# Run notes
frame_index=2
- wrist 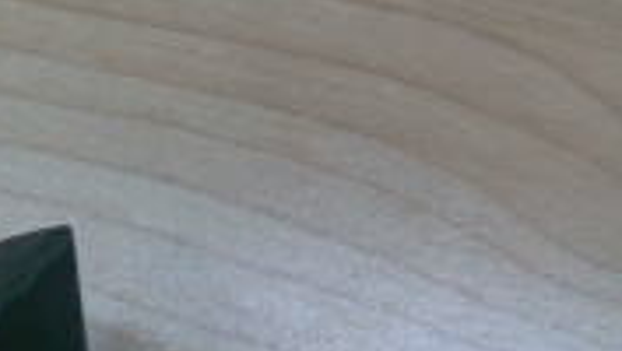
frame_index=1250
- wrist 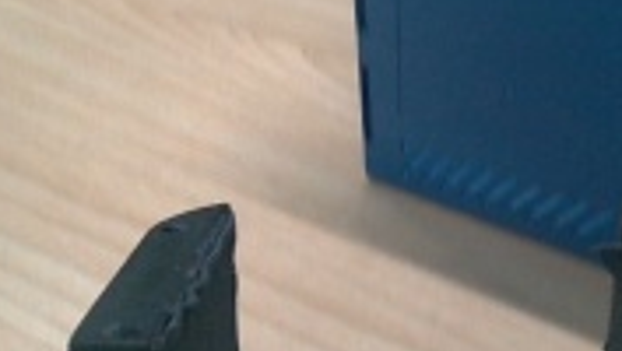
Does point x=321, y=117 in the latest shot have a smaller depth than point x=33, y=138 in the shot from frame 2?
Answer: No
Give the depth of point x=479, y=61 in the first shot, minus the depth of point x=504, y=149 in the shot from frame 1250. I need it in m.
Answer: -0.073
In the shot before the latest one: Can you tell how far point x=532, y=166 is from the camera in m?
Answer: 0.111
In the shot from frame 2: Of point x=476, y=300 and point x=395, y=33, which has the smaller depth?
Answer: point x=476, y=300
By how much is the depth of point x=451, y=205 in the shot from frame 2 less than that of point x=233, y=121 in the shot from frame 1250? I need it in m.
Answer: 0.153
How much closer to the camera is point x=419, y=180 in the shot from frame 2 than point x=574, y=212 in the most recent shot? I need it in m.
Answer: 0.080
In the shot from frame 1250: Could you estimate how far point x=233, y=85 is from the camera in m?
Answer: 0.278
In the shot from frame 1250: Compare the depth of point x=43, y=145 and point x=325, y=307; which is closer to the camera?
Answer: point x=325, y=307
